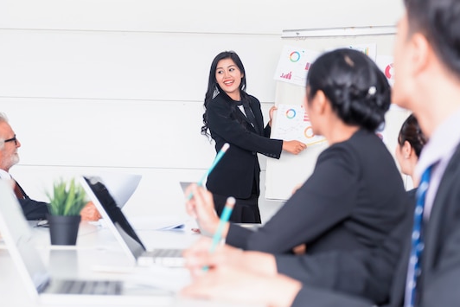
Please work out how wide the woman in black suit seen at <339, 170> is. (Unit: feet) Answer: 1.5 feet, roughly.
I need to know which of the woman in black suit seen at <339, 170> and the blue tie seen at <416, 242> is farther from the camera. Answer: That's the woman in black suit.
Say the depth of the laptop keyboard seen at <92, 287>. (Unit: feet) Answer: I'd estimate 7.0 feet.
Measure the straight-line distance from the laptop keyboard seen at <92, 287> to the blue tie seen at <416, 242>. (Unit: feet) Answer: I'd say 2.2 feet.
